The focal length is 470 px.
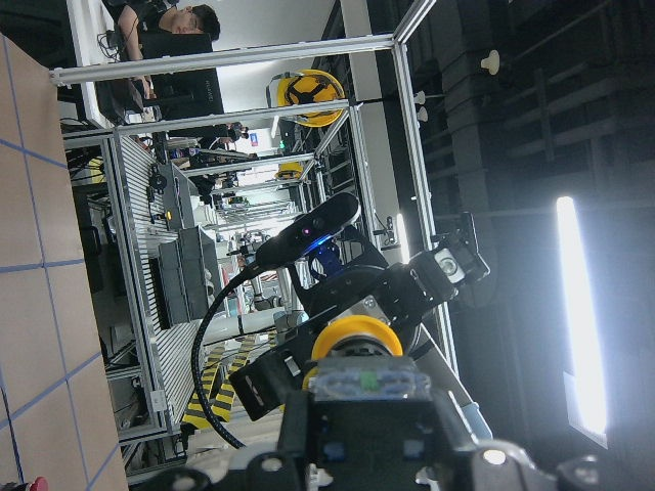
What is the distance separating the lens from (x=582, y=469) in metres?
0.10

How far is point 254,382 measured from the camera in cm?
24.1

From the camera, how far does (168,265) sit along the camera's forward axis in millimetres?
2084

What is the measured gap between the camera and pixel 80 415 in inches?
40.97

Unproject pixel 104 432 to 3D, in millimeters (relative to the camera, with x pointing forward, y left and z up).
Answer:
(1167, 555, -455)

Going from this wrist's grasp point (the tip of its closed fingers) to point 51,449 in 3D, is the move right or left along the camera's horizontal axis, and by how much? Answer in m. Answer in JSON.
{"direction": "left", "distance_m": 0.536}

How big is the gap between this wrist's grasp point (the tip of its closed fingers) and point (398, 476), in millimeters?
52

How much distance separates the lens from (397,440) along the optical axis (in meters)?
0.12

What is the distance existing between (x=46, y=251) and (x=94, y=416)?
1.351ft

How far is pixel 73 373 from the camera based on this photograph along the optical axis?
41.25 inches

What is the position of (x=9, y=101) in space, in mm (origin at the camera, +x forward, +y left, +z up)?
(967, 656, 298)

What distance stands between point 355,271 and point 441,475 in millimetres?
220

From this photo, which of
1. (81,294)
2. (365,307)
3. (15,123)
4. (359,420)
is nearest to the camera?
(359,420)

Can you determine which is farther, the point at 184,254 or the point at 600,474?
the point at 184,254

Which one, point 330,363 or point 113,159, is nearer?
point 330,363

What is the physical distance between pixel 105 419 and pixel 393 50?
1352mm

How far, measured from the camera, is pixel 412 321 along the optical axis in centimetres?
26.8

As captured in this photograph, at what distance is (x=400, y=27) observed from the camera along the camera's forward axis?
4.828 ft

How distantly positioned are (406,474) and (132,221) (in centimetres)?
190.4

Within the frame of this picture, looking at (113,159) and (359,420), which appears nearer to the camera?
(359,420)

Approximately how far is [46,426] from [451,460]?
99.4 cm

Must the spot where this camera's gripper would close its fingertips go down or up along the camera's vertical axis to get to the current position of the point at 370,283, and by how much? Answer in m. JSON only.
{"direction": "up", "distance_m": 0.034}

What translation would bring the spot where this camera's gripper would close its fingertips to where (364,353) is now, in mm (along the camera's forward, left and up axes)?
(28, -1, 15)

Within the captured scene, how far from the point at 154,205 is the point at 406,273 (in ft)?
7.10

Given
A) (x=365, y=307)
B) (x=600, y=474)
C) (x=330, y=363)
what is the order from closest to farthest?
(x=600, y=474) → (x=330, y=363) → (x=365, y=307)

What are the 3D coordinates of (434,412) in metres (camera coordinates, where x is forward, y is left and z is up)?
(0.132, -0.029, -0.046)

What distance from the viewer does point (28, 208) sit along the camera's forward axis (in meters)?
0.97
